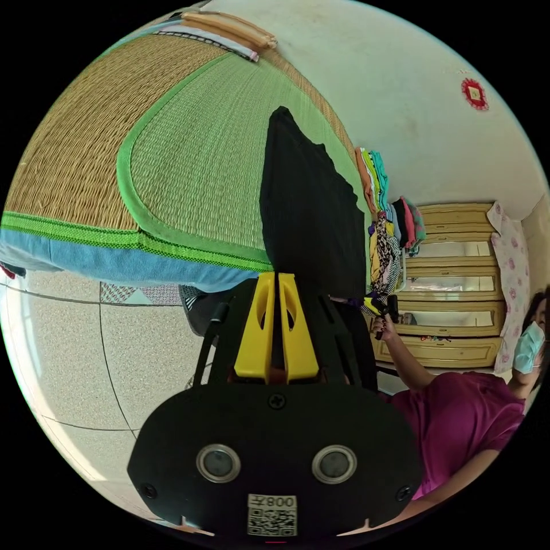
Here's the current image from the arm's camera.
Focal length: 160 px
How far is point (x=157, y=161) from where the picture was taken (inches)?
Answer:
It's about 5.0 in away.
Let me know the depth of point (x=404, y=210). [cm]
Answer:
That's 129.3 cm.
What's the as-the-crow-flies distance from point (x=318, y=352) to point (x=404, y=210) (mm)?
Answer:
~1962 mm
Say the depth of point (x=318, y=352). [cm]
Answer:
6.9 cm, roughly.
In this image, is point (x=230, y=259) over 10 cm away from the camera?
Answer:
yep
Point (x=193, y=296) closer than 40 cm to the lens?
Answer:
nope
